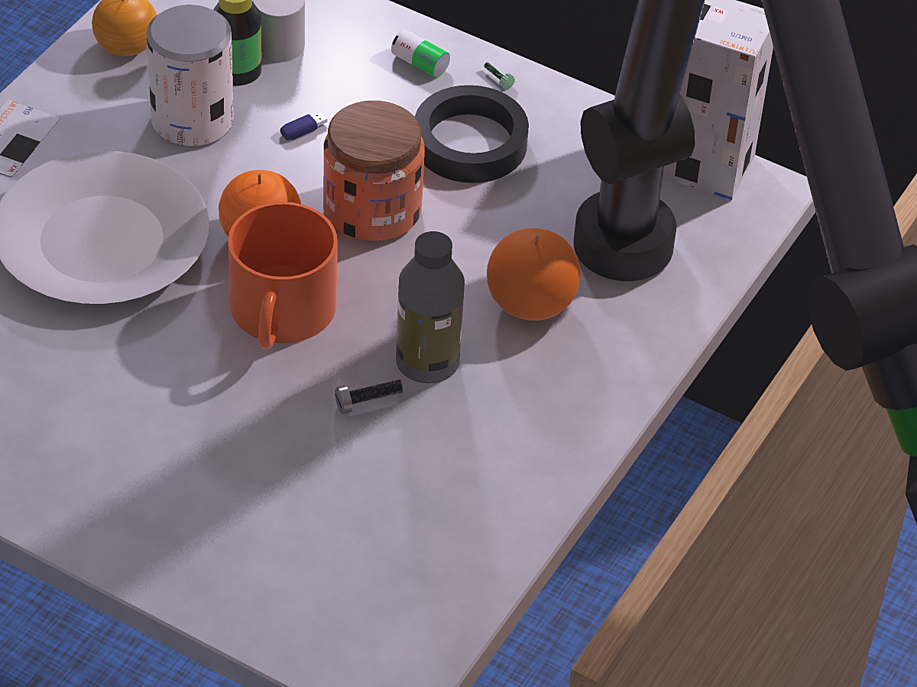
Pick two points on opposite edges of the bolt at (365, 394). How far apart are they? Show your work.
Actual size ~ 5.8 cm
Edge pixels: (336, 401), (403, 386)
Size in pixels = sqrt((403 - 336)**2 + (401 - 386)**2) = 69 px
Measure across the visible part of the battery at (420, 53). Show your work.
Actual size ~ 5.5 cm
Edge pixels: (394, 39), (447, 68)
Size in pixels = sqrt((447 - 394)**2 + (68 - 39)**2) = 60 px
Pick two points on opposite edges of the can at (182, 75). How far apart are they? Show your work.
Actual size ~ 7.2 cm
Edge pixels: (149, 77), (231, 74)
Size in pixels = sqrt((231 - 149)**2 + (77 - 74)**2) = 82 px
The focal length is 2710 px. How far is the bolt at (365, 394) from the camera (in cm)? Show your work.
Distance = focal length * actual size / size in pixels = 2710 * 5.8 / 69 = 227.8 cm
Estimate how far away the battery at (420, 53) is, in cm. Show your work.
Distance = focal length * actual size / size in pixels = 2710 * 5.5 / 60 = 248.4 cm
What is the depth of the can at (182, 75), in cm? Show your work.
Distance = focal length * actual size / size in pixels = 2710 * 7.2 / 82 = 238.0 cm
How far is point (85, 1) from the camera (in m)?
3.639
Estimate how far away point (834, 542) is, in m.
2.390
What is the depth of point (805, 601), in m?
2.379
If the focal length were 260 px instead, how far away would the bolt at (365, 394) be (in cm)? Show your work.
Distance = focal length * actual size / size in pixels = 260 * 5.8 / 69 = 21.9 cm
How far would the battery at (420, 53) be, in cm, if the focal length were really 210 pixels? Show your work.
Distance = focal length * actual size / size in pixels = 210 * 5.5 / 60 = 19.2 cm
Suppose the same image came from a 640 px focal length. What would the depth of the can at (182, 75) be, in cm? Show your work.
Distance = focal length * actual size / size in pixels = 640 * 7.2 / 82 = 56.2 cm
